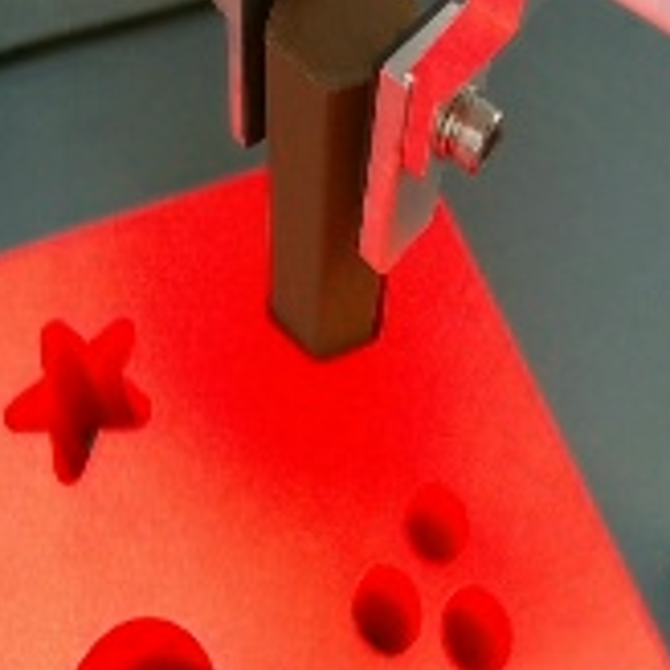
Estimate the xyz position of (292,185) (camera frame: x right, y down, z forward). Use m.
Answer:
(-0.009, -0.024, 0.136)

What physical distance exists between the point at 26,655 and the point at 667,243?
9.77 inches

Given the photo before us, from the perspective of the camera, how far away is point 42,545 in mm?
147

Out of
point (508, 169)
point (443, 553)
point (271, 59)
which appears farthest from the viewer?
point (508, 169)

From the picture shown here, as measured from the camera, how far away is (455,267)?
0.616 ft

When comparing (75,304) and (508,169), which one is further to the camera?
(508,169)

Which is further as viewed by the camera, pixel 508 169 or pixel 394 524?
pixel 508 169

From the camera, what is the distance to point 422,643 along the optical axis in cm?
14.4

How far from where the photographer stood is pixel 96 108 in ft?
0.903

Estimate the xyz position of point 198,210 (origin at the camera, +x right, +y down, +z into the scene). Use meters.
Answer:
(-0.042, -0.028, 0.191)

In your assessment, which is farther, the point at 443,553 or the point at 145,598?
the point at 443,553

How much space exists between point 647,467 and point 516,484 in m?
0.084

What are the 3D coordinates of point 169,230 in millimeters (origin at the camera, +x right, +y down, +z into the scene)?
(-49, -23, 187)

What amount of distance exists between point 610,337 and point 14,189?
0.238 metres

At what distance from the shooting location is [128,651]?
152 millimetres

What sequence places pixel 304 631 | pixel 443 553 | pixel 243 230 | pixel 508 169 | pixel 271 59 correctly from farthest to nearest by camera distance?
pixel 508 169 → pixel 243 230 → pixel 443 553 → pixel 304 631 → pixel 271 59

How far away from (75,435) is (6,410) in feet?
0.100

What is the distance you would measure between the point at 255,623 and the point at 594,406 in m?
0.140

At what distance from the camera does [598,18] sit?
0.319 meters

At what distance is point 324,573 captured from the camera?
0.489 ft

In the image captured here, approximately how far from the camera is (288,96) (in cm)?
12.2

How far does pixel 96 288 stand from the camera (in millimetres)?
177
